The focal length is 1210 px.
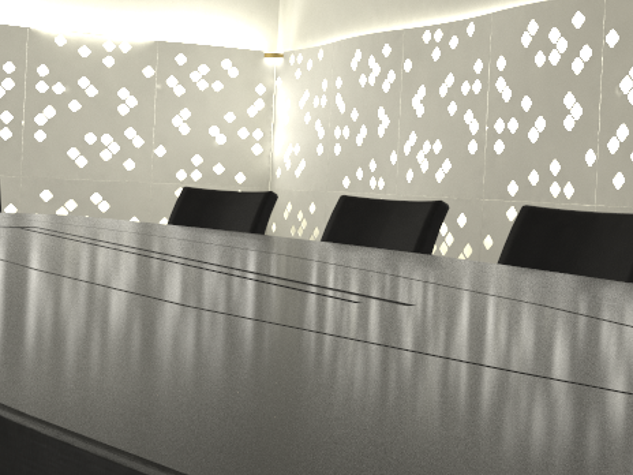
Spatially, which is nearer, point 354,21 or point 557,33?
point 557,33

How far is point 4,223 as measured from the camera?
2.77m

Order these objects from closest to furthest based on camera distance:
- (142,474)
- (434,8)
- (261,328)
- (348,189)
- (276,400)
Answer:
(142,474) < (276,400) < (261,328) < (434,8) < (348,189)

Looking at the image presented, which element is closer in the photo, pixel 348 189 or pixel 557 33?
pixel 557 33

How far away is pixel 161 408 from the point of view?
0.61 m

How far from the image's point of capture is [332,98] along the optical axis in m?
5.24

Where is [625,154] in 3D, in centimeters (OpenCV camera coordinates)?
(91, -24, 355)

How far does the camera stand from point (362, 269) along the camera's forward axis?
69.1 inches

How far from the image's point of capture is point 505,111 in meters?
4.10

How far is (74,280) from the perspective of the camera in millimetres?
1336

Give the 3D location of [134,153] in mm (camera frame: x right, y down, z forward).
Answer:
(-826, -381, 5480)

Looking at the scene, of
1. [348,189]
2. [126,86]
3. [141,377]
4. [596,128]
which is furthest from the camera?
[126,86]

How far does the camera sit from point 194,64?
220 inches

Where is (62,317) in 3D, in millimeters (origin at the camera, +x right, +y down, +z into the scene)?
(-206, 64, 985)

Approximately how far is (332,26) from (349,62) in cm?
40

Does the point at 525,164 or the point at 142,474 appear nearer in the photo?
the point at 142,474

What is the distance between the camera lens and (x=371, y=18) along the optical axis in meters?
5.09

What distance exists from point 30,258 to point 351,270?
1.45 feet

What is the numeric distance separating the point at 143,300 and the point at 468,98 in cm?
328

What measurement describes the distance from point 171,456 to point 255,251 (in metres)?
1.57

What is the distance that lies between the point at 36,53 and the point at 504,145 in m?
2.24

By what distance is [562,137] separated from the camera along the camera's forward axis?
3836 millimetres

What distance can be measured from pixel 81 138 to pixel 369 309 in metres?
4.36
